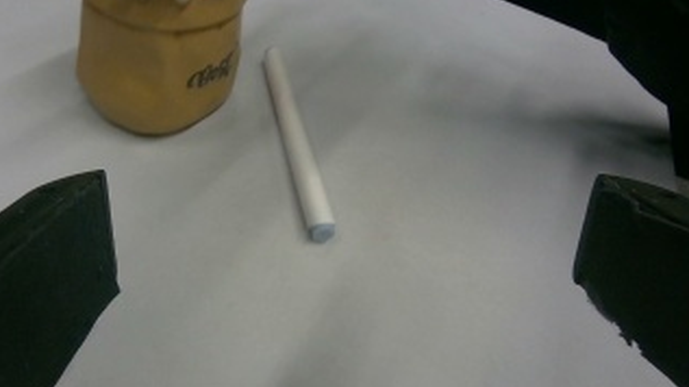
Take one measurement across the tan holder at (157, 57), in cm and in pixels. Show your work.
True size ≈ 7.3 cm
Opposite edges: (81, 24), (237, 43)
Size in the image = √((237 − 81)² + (43 − 24)²) = 157 px
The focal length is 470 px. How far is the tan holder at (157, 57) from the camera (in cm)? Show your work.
Depth = focal length × true size / size in the image = 470 × 7.3 / 157 = 21.9 cm
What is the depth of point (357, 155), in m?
0.263
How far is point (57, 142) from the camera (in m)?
0.226
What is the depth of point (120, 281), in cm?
18.3
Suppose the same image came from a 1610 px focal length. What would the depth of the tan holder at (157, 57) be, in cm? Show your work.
Depth = focal length × true size / size in the image = 1610 × 7.3 / 157 = 74.9 cm
